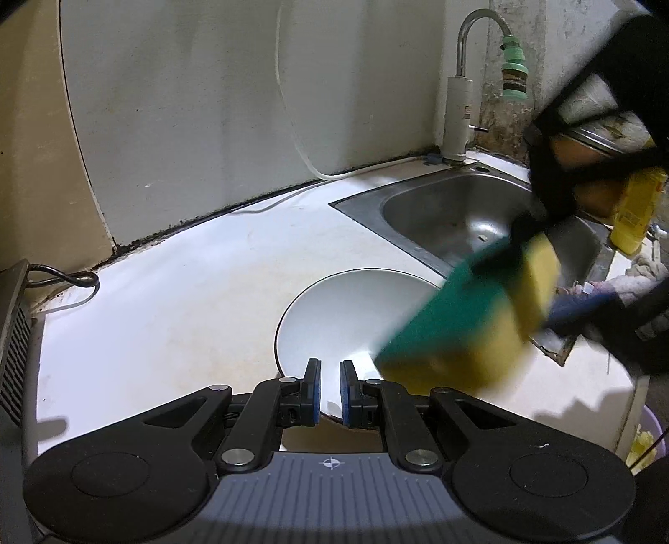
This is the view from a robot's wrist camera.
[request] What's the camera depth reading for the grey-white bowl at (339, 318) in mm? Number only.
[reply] 206
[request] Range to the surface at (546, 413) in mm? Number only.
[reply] 186
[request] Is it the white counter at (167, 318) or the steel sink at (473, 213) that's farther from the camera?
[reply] steel sink
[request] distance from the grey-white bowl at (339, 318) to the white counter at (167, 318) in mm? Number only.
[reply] 175
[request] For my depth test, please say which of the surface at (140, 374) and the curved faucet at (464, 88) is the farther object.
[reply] curved faucet at (464, 88)
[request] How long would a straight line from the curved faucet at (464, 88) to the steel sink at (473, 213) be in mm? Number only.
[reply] 265
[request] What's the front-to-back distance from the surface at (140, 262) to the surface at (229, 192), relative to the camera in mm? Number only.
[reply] 70
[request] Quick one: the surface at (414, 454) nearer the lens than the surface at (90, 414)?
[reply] yes
